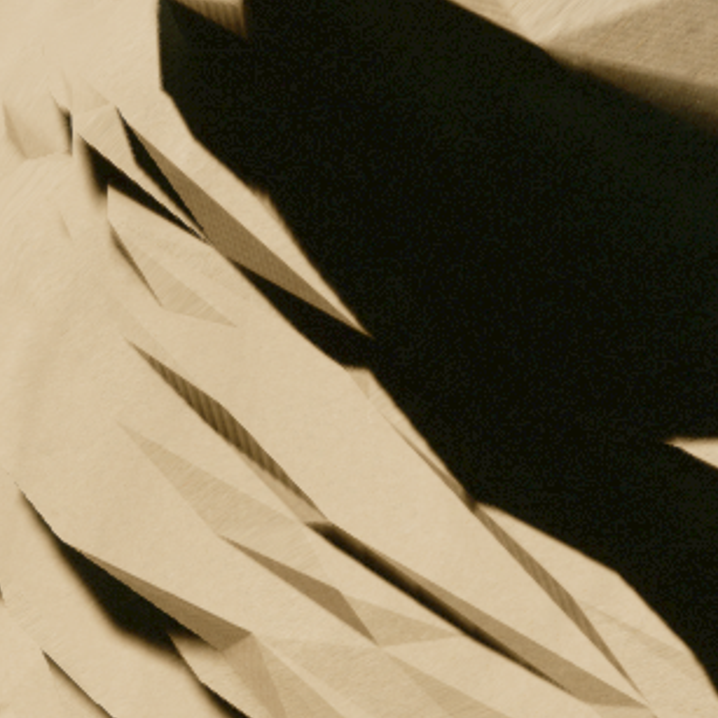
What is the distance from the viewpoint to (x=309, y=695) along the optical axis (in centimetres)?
534

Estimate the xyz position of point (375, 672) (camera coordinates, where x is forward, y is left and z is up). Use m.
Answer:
(5.06, -0.16, -2.03)

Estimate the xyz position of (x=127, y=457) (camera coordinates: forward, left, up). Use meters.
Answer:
(5.59, 1.53, -0.66)

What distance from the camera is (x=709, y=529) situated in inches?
147

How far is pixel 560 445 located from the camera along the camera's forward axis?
400 centimetres

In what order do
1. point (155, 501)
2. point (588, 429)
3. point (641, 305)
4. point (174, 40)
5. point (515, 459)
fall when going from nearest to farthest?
1. point (641, 305)
2. point (588, 429)
3. point (515, 459)
4. point (174, 40)
5. point (155, 501)

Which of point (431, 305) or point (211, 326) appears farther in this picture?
point (211, 326)

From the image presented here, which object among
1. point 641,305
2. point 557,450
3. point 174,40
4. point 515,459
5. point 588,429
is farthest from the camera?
point 174,40

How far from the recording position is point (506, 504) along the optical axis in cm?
441

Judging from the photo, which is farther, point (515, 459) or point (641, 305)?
point (515, 459)

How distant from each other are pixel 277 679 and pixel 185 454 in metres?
1.67

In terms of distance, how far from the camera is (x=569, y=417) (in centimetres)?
375

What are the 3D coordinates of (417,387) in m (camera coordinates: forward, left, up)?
(4.61, -0.39, -0.16)

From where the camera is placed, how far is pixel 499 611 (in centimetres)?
446

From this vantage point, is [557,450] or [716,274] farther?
[557,450]

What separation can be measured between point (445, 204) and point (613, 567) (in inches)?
91.7

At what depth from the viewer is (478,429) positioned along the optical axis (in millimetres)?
4475

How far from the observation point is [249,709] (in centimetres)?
591

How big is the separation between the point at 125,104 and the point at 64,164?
1344mm

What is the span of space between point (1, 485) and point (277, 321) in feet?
12.0

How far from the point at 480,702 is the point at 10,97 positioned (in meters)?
6.73

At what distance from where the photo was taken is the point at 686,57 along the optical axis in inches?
84.9

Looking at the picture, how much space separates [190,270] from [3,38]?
5724 mm
